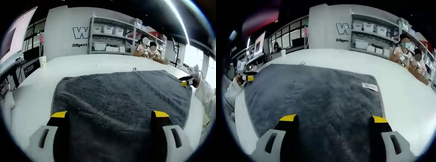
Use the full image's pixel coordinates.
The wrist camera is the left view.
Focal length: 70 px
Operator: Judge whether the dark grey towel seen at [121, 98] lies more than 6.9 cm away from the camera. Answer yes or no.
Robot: yes
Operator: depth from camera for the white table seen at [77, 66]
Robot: 37.8 cm
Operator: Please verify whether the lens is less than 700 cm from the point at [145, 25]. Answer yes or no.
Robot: yes
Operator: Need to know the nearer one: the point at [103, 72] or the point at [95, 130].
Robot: the point at [95, 130]
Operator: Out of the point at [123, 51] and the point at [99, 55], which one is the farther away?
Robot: the point at [123, 51]
